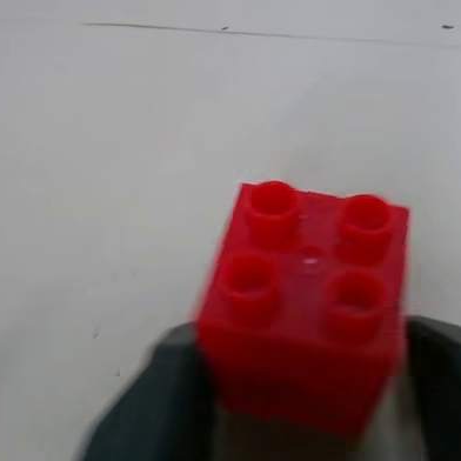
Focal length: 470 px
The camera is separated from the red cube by 8 centimetres.
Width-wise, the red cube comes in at 3 centimetres.
